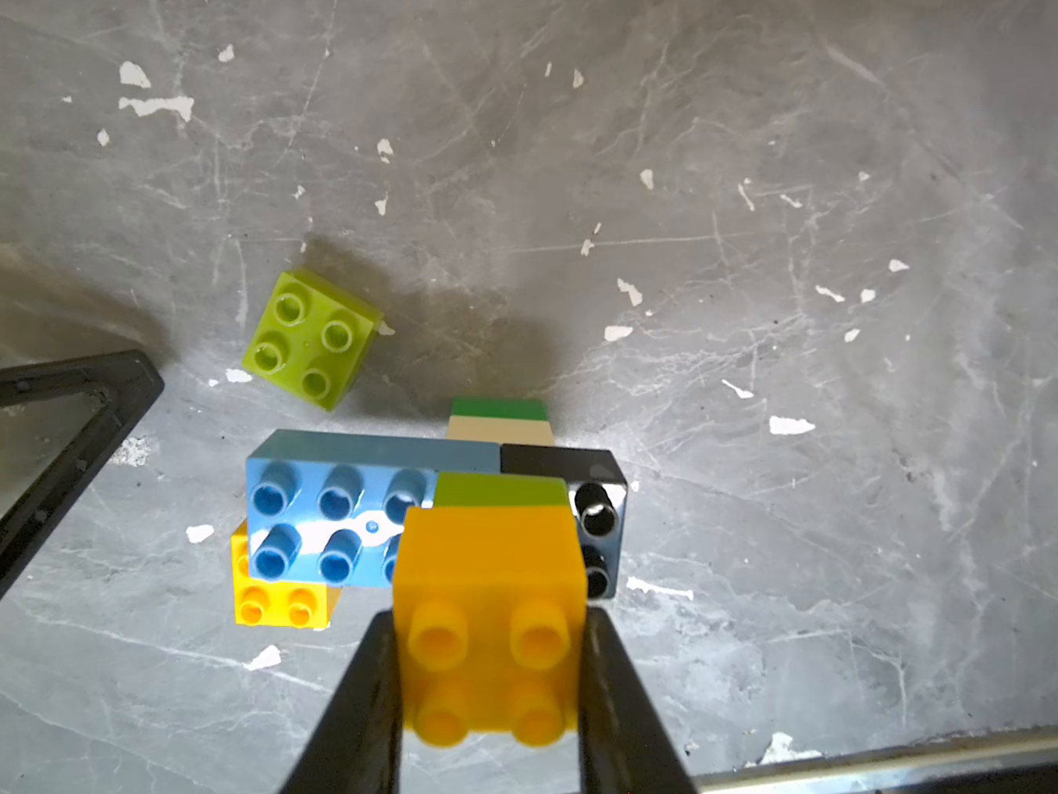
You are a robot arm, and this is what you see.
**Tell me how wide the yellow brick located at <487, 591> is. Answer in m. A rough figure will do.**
0.03 metres.

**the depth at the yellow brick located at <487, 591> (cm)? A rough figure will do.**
9 centimetres.

